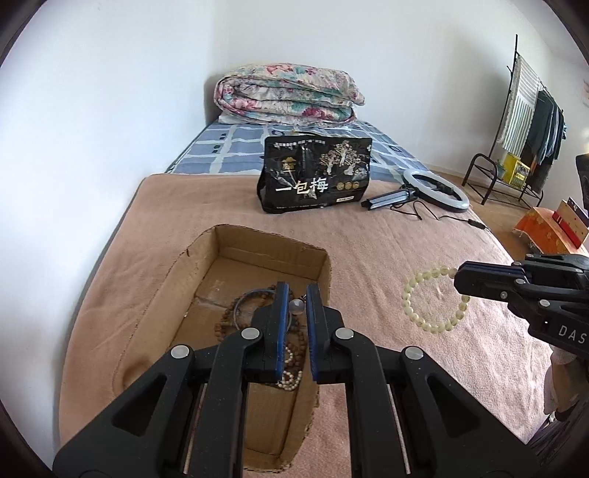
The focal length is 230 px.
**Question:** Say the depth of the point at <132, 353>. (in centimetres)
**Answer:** Around 15.3 cm.

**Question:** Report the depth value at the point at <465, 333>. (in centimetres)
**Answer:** Roughly 25.8 cm from the viewpoint.

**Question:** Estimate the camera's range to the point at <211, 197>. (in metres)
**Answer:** 0.456 m, roughly.

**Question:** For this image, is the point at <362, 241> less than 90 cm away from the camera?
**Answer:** yep

